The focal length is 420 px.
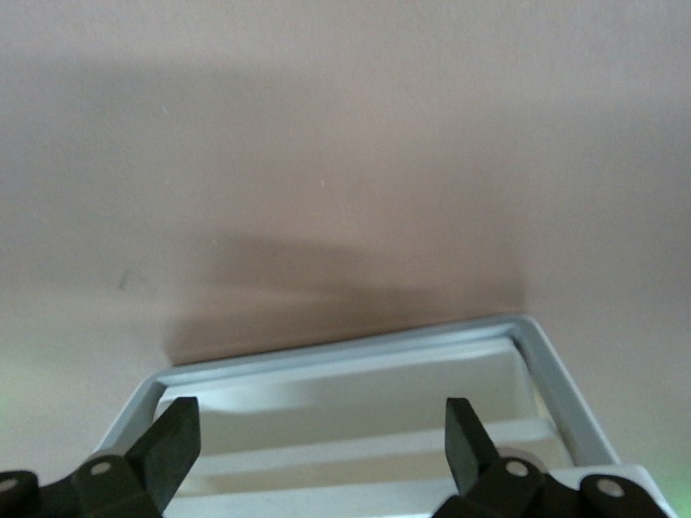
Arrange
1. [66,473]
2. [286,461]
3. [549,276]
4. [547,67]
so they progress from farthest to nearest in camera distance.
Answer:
[66,473] > [549,276] > [286,461] > [547,67]

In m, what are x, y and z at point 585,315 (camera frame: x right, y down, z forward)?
(0.158, 0.035, 0.277)

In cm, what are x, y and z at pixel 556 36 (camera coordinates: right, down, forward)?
(10.0, -11.0, 20.0)

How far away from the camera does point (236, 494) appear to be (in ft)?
0.777

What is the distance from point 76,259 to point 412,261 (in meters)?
0.226

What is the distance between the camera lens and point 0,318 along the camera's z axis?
0.312m

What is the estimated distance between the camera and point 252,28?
20.7 centimetres

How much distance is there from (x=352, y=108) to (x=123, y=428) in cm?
24.6

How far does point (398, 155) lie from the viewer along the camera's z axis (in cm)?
23.4

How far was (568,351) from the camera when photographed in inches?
11.50

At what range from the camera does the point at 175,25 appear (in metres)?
0.209

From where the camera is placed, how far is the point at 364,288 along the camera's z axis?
0.913ft

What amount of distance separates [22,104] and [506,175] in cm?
27.5

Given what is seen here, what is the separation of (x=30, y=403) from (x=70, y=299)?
13.4 cm

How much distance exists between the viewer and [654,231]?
0.245m

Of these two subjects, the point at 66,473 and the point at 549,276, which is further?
the point at 66,473

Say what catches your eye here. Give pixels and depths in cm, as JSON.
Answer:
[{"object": "drawer", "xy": [355, 371], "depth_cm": 28.3}]

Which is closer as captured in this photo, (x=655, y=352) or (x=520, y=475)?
(x=520, y=475)
